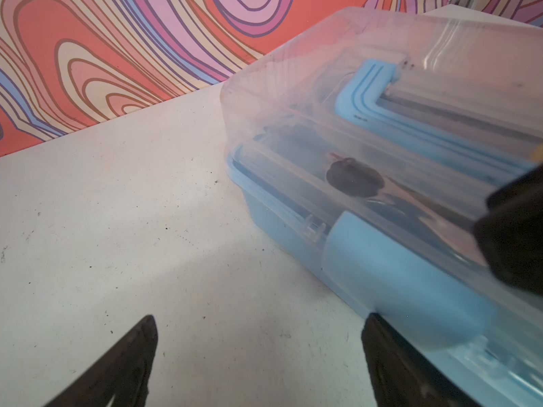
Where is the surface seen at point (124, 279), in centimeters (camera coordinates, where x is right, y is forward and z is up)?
(-13.7, 20.5, -6.7)

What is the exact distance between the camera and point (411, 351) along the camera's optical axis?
0.076 metres

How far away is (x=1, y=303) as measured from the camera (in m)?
0.203

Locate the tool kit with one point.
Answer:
(276, 226)

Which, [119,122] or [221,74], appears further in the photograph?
[221,74]

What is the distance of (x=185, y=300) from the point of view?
0.622ft

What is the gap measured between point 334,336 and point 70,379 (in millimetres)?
199

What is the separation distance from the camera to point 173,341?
17.3 cm

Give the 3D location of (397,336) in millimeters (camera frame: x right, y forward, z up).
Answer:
(43, 82, -43)

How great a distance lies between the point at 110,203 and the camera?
0.859 ft

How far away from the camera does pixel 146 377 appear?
84mm

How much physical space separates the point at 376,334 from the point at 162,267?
0.611 ft

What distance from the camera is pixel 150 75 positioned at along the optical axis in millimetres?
387

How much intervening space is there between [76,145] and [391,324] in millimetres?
451

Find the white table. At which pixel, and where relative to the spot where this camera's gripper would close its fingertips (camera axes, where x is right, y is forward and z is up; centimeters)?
[108, 247], offset (-16.4, 13.3, 0.7)

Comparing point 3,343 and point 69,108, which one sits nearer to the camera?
point 3,343

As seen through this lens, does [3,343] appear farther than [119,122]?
No

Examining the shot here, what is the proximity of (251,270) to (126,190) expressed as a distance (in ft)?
0.626

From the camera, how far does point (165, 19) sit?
34.7cm
